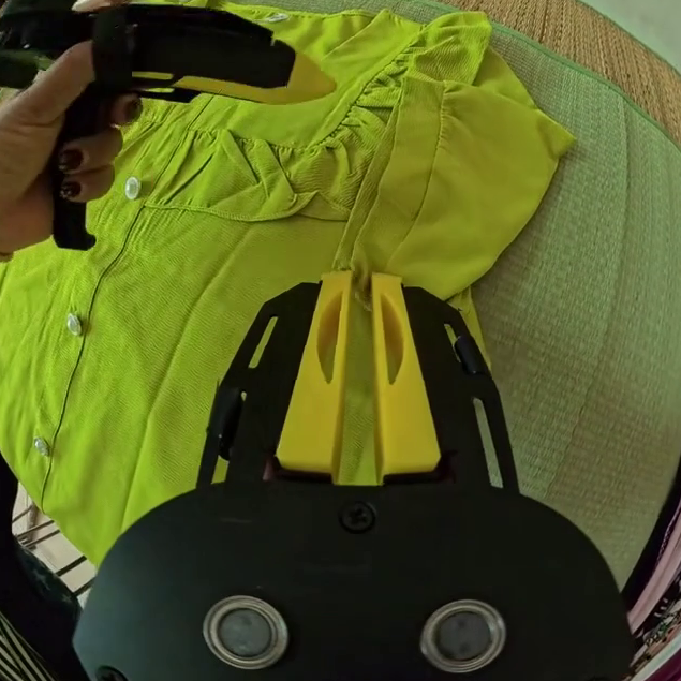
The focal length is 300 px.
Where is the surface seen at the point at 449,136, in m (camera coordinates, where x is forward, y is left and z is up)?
(0.177, -0.081, 0.147)

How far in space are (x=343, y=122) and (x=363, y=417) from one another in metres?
0.223

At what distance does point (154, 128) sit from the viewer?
21.6cm

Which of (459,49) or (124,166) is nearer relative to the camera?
(459,49)

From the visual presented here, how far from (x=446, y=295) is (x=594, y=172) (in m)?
0.205

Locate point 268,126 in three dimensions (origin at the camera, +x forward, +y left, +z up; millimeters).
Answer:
(205, 64, 176)

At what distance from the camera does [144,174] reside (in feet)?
0.710

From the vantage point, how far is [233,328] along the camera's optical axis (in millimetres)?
202

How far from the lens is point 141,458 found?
20.1 centimetres

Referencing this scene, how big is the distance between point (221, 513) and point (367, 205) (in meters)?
0.193

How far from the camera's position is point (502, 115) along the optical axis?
0.557 feet

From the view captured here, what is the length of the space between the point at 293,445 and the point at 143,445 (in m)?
0.204

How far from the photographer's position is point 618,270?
0.181m

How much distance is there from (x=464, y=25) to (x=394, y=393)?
331 millimetres

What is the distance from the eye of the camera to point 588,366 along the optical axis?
0.183 metres

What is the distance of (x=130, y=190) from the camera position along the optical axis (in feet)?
0.695

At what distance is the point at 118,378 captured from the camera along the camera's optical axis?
20.7cm

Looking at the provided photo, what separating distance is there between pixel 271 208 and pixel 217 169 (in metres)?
0.066

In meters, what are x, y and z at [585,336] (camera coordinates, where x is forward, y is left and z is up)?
(0.184, -0.185, -0.005)
